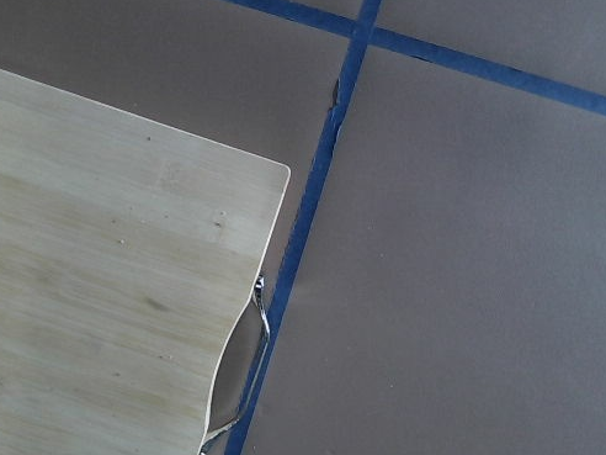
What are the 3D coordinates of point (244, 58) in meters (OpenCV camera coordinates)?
(-0.034, -0.097, 0.330)

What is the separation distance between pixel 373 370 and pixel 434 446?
0.201ft

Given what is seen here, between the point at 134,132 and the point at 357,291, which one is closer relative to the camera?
the point at 134,132

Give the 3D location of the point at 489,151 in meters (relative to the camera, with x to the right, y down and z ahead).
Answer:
(0.109, -0.044, 0.339)

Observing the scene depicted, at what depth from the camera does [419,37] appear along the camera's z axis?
333mm

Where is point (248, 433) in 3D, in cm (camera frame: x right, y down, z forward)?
(-3.3, 12.6, 34.3)

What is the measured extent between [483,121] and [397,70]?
0.06 metres

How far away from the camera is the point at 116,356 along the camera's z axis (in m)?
0.32

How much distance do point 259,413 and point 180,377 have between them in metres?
0.05

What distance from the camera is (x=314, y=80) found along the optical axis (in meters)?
0.33

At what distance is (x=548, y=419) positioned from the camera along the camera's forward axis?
1.151 ft

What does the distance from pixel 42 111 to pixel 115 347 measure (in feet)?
0.46

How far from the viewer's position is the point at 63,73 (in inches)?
12.82

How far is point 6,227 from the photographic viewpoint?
0.32 metres

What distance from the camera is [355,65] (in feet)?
1.09

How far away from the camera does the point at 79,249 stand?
0.32 metres

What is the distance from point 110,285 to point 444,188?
202 millimetres

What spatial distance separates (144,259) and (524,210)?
0.22 m

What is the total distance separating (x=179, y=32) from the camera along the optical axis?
327 mm

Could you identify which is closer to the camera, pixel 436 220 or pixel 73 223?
pixel 73 223
